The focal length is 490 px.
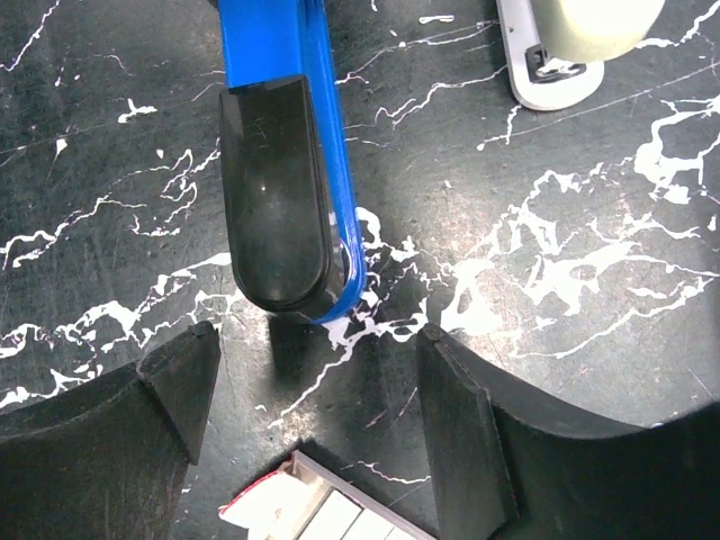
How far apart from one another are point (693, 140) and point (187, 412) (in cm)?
18.6

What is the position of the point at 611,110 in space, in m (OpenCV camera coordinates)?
(0.089, -0.056, 0.176)

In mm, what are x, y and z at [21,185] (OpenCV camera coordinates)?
(-139, -35, 193)

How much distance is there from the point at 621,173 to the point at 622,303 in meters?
0.05

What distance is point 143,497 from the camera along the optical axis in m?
0.09

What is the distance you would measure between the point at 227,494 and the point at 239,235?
0.12 m

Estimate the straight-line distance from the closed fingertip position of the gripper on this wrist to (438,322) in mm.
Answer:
54

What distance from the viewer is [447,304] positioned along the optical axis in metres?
0.18

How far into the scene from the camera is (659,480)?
0.142ft

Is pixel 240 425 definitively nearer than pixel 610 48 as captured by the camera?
No

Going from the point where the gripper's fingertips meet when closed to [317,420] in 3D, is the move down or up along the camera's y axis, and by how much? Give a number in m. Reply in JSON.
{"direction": "down", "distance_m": 0.038}

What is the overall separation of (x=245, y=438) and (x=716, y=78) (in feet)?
0.70

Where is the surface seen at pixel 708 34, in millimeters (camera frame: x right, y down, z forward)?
(120, -81, 173)

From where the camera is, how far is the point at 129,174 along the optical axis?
19.0 cm

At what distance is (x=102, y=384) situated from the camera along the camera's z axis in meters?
0.09

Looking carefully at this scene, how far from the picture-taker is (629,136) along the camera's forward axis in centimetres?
17.5

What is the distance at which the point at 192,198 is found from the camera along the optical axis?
7.40 inches

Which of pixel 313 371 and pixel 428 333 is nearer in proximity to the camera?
pixel 428 333

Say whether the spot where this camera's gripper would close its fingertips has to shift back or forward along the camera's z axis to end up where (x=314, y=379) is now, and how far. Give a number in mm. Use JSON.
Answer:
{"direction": "forward", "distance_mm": 37}

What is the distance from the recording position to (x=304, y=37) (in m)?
0.14

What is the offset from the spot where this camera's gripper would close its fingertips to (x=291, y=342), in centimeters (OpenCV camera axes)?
(-1.2, 0.9, 3.7)

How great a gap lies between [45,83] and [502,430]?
8.46 inches

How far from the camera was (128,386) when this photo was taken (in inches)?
3.56

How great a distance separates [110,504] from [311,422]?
112mm
